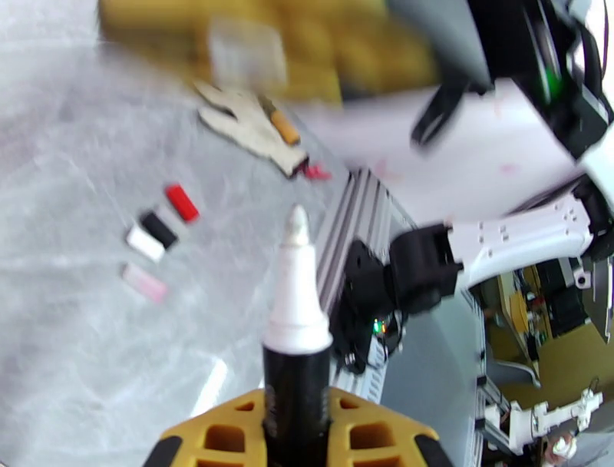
Q1. How far is the whitish flat cut-out near column 245, row 127 from where the picture was taken?
a. 80.0 centimetres
b. 20.0 centimetres
c. 40.0 centimetres
d. 10.0 centimetres
A1. c

Q2. How far is the pen near column 296, row 307 from where the picture was taken?
a. 5.9 centimetres
b. 3.0 centimetres
A2. a

Q3. How far is pixel column 202, row 274 from where the picture was taken?
a. 14.8 centimetres
b. 28.5 centimetres
c. 106.2 centimetres
d. 55.0 centimetres
A3. b

Q4. How far is pixel column 150, row 248 from where the picture was taken?
a. 11.9 centimetres
b. 24.5 centimetres
c. 5.8 centimetres
A4. b

Q5. How far is pixel column 196, row 330 from where the picture was taken?
a. 11.7 centimetres
b. 25.7 centimetres
c. 56.1 centimetres
d. 5.4 centimetres
A5. b

